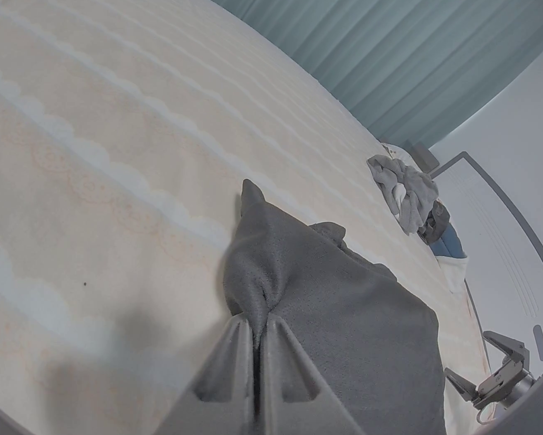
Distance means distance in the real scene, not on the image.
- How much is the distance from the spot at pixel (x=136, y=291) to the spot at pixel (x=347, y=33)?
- Approximately 1.670 m.
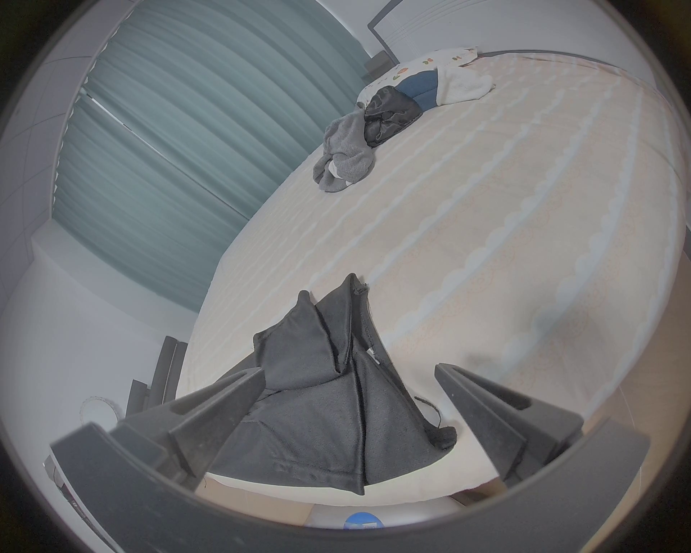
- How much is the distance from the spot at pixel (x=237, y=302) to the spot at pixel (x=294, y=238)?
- Approximately 0.266 m.
